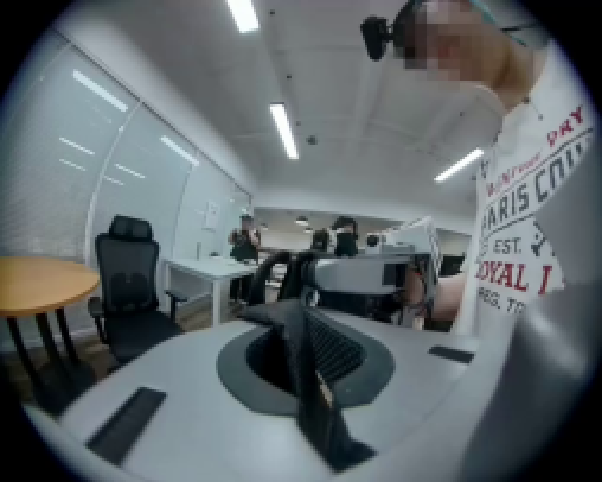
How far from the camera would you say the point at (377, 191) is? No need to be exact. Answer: 3.0 m
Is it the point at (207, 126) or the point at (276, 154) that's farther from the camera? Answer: the point at (276, 154)
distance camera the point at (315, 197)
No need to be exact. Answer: 3.2 m
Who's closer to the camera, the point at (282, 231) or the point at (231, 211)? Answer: the point at (231, 211)
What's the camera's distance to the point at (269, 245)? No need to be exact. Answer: 4.2 m
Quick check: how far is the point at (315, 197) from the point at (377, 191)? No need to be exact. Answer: 1.5 m
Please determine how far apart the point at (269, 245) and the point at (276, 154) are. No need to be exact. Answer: 2.5 m
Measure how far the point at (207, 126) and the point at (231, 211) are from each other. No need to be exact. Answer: 1.5 m
